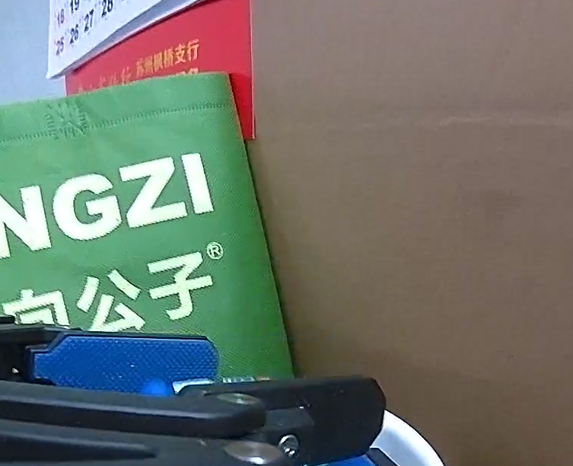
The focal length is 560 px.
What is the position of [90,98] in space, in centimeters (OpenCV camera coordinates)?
(-10.3, -7.5, 28.8)

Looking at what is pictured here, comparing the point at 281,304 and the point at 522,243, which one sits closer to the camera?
the point at 522,243

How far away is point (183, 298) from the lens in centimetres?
28.5

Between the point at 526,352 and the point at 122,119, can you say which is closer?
the point at 526,352

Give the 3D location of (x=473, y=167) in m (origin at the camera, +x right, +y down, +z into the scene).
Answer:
(0.073, -0.027, 0.214)

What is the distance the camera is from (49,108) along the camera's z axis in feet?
0.913

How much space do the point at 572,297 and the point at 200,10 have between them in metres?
0.270

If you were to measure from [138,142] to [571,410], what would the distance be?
24.1 cm

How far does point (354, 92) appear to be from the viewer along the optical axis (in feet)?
0.839

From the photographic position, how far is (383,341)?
0.262m

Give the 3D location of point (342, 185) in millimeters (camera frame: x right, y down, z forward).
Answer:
(26, -23, 270)

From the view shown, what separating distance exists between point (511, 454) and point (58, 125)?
26.8cm

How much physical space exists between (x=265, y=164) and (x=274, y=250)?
48 millimetres

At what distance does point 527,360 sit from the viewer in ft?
0.670

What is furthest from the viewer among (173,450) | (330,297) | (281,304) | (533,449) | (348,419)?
(281,304)

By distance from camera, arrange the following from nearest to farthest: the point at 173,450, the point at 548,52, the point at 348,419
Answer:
the point at 173,450, the point at 348,419, the point at 548,52

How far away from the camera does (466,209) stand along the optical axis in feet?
0.719

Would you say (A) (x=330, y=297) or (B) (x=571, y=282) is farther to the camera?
(A) (x=330, y=297)

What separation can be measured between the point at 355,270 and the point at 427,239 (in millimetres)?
46

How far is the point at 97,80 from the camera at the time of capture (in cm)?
48.0

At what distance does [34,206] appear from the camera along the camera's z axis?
0.263 metres

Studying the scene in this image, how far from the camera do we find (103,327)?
0.264 metres

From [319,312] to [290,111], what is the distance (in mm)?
105
